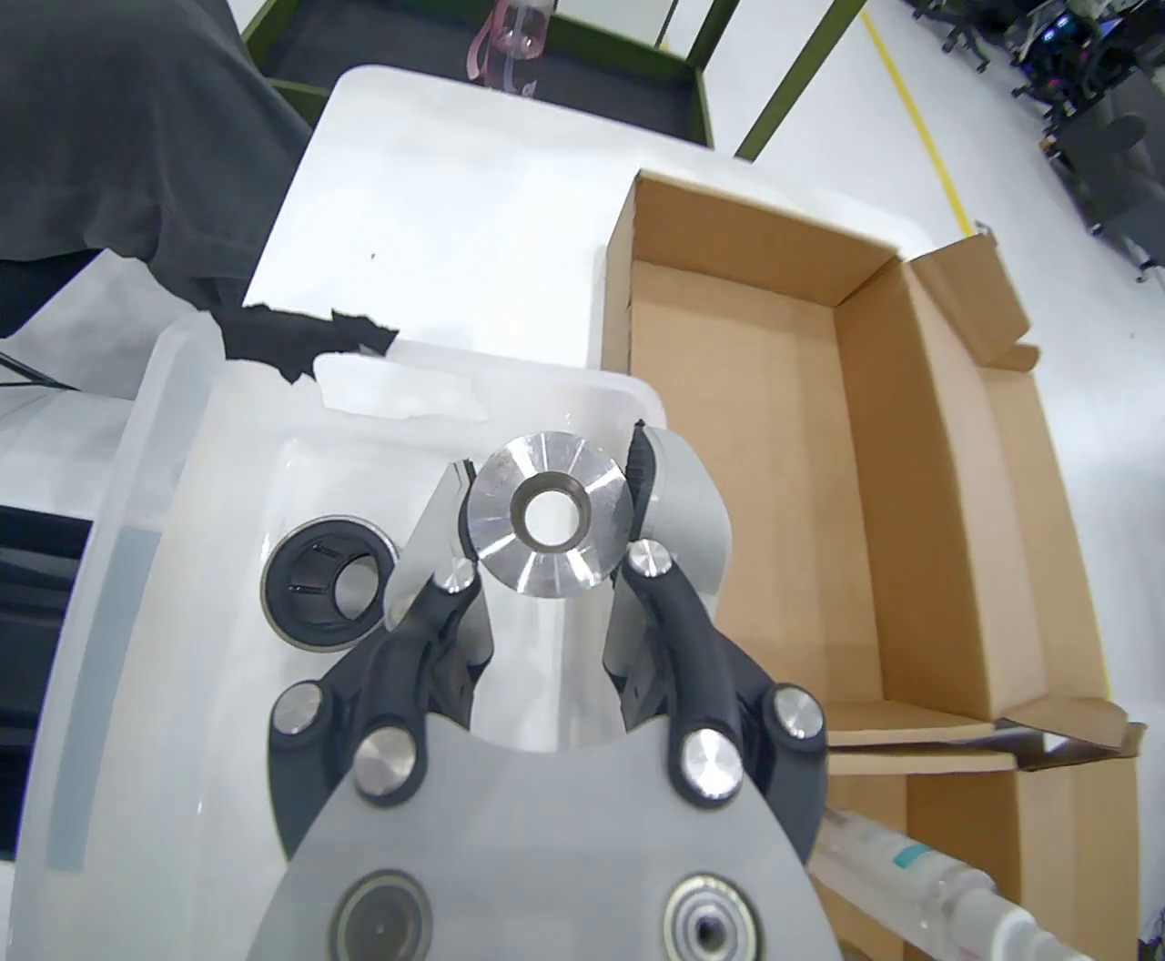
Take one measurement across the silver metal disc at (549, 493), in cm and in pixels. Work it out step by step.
Actual size ≈ 4.2 cm
Opposite edges: (549, 431), (549, 597)
Size in the image = 597 - 431 = 166 px
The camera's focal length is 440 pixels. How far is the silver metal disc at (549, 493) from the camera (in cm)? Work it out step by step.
Distance from the camera = focal length * actual size / size in the image = 440 * 4.2 / 166 = 11.1 cm
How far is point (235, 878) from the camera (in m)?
0.182
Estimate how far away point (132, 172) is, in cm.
29.8
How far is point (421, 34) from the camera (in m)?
0.634
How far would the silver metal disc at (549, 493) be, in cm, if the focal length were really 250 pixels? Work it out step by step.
Distance from the camera = focal length * actual size / size in the image = 250 * 4.2 / 166 = 6.3 cm
